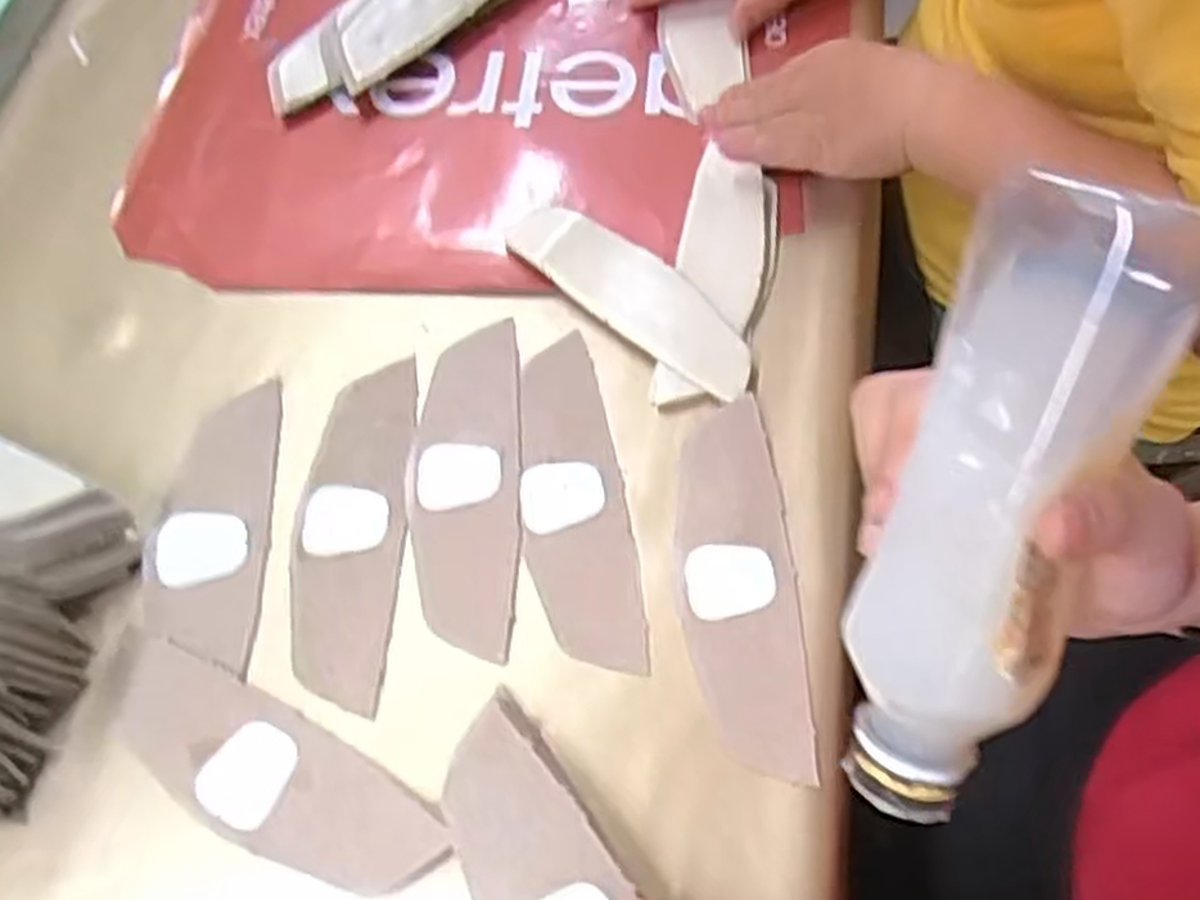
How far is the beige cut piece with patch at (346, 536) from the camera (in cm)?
47.3
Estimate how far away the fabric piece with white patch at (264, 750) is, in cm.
41.8
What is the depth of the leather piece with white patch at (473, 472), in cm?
48.2
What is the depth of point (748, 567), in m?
0.453
